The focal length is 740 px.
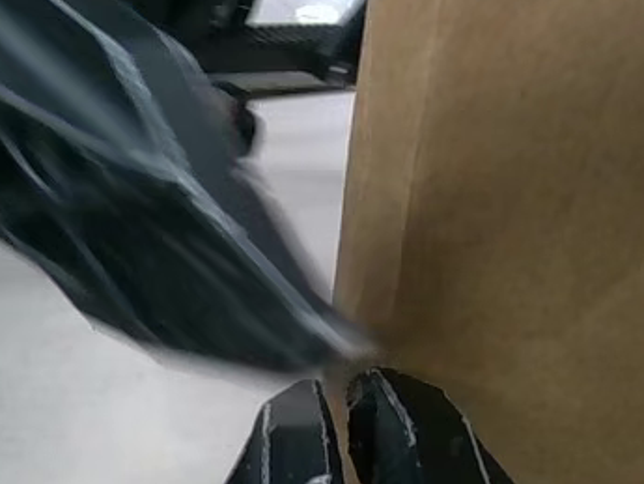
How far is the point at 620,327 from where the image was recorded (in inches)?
3.13

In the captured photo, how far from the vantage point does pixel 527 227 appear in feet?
0.260

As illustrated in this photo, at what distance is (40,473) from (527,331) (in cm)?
13.3

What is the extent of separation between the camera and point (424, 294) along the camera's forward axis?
8.6 cm

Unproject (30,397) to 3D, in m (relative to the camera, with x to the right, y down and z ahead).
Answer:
(-0.077, 0.041, 0.187)

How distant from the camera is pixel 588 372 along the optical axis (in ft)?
0.271

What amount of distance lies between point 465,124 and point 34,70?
45 mm

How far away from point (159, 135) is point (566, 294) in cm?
4.6

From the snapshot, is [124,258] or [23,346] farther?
[23,346]

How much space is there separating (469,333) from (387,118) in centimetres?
2.6

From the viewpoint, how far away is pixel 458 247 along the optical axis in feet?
0.271

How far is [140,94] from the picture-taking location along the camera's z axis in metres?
0.073

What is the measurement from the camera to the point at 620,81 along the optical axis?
0.070m

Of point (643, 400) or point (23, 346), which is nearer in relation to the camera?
point (643, 400)

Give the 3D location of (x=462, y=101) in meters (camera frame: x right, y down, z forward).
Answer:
(0.014, -0.014, 0.075)

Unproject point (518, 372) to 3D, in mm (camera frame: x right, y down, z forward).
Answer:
(23, 15, 86)

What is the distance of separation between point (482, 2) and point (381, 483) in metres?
0.047

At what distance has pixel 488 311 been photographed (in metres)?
0.084

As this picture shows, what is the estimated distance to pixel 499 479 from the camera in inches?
2.71

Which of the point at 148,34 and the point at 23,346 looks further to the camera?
the point at 23,346
